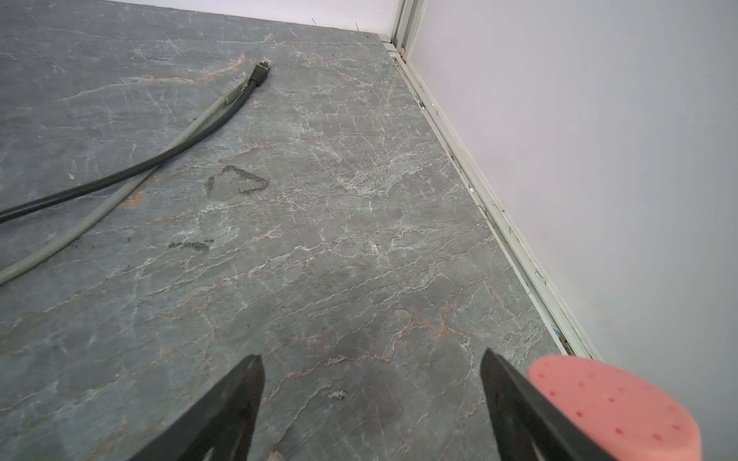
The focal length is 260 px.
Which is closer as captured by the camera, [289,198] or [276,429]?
[276,429]

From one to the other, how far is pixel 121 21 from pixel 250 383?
436mm

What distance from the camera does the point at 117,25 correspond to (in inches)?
11.86

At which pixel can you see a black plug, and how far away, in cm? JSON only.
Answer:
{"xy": [260, 74], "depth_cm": 30.1}

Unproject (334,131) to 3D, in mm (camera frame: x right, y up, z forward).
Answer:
(-43, 96, 292)

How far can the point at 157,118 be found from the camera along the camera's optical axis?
24.4 cm

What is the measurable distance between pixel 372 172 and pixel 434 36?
0.307 m

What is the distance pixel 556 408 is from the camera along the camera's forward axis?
0.227 feet

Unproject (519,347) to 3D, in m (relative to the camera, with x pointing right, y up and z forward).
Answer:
(0.118, -0.095, 0.209)

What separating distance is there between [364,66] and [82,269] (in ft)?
1.207

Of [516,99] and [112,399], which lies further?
[516,99]

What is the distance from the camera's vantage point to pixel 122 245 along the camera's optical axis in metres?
0.180

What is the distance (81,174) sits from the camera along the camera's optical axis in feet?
0.655

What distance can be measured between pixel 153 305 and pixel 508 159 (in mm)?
384

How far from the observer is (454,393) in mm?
179

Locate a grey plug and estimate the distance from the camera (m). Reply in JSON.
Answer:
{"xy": [231, 89], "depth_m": 0.271}

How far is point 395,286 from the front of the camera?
0.211 m

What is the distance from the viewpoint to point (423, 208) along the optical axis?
26.3 cm

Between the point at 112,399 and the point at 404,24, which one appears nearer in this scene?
the point at 112,399
